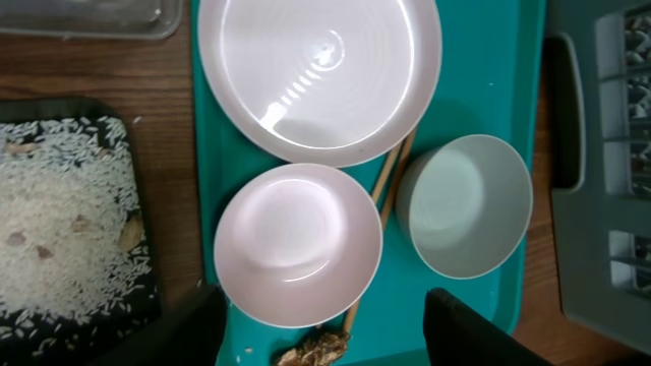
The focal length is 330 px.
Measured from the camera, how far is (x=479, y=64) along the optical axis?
30.3 cm

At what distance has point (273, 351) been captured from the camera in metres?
0.286

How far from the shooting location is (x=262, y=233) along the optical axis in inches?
10.33

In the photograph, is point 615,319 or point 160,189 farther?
point 615,319

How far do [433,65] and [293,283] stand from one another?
8.35 inches

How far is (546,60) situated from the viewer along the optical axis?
32.2cm

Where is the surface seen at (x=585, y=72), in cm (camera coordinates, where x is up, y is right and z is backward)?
(9.9, 22.9, -28.9)

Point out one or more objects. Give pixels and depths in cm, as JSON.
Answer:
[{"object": "chopsticks", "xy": [386, 177], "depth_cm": 28.6}, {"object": "grey bowl", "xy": [470, 203], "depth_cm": 31.8}, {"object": "teal tray", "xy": [483, 70], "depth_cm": 30.5}, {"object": "pink bowl", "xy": [296, 244], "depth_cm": 27.3}]

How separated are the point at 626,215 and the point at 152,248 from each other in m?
0.403

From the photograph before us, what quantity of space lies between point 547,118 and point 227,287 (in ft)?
1.129

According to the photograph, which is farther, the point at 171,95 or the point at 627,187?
the point at 627,187

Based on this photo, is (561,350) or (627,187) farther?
(561,350)

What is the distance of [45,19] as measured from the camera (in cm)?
21.1

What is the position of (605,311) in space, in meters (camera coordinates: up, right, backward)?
(-0.130, 0.284, -0.333)

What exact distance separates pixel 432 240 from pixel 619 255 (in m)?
0.176

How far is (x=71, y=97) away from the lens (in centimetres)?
22.2

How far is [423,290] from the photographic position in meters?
0.321

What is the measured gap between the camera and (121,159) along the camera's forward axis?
234 millimetres
